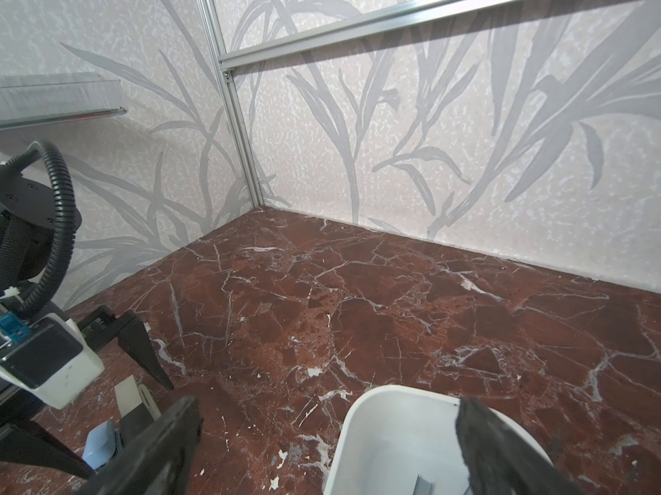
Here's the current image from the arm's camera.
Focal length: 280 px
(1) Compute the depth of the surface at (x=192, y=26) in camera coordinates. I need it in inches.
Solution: 28.3 inches
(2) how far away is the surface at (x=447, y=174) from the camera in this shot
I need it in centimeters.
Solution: 56.7 centimeters
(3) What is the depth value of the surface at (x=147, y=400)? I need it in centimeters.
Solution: 36.7 centimeters
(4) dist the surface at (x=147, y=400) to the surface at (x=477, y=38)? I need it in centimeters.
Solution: 69.7 centimeters
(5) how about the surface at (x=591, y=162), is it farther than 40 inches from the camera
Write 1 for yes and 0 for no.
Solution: 0
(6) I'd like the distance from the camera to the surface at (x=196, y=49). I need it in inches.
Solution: 29.0 inches
